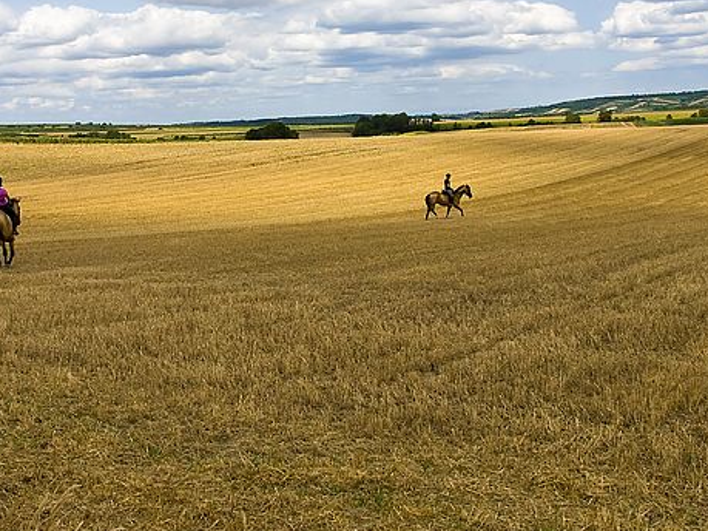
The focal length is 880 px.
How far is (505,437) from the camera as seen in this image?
31.9ft

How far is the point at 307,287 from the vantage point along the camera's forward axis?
63.7 ft

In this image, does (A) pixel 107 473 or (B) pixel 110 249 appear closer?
(A) pixel 107 473

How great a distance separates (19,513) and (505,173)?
182 feet

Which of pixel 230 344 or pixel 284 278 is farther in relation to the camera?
pixel 284 278

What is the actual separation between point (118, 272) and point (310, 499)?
15.7m

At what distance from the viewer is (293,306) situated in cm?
1702

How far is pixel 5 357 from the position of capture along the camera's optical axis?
13.1 m

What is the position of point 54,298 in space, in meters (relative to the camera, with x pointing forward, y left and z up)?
(18.23, 6.21, -0.68)

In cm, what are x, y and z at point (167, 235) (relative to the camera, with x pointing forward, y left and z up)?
(3301, 703, 115)

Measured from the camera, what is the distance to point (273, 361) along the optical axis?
1285cm

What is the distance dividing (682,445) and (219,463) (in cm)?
470

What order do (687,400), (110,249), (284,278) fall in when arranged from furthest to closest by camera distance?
(110,249), (284,278), (687,400)

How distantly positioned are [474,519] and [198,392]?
4.82 m

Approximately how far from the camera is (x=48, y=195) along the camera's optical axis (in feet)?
183

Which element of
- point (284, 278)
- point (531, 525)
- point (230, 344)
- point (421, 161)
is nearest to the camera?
point (531, 525)

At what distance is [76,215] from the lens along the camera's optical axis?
143 ft

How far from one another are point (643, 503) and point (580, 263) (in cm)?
1531

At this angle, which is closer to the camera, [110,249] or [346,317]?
[346,317]

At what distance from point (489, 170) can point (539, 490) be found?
5611 centimetres

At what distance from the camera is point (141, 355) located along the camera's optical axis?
1324 centimetres

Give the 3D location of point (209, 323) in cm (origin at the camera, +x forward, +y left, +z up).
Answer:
(1553, 254, -99)

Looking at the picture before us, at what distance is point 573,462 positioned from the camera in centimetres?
896
